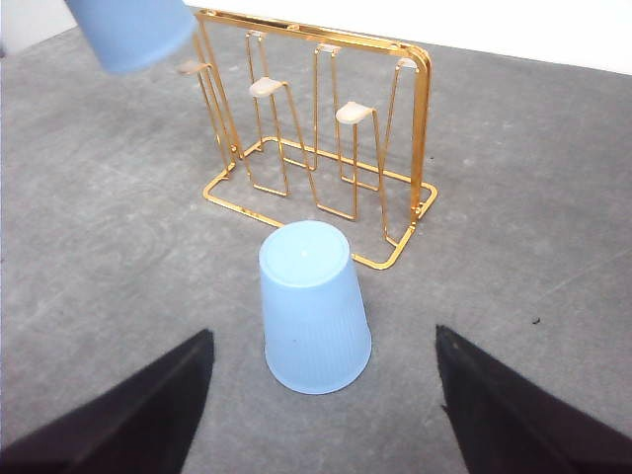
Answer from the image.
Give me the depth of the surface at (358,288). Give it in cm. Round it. ~30cm.
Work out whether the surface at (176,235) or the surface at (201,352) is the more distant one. The surface at (176,235).
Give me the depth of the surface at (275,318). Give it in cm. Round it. ~28cm.
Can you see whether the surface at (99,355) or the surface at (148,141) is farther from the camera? The surface at (148,141).
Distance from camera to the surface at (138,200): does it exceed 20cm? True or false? True.
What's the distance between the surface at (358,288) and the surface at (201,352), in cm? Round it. ~19cm.
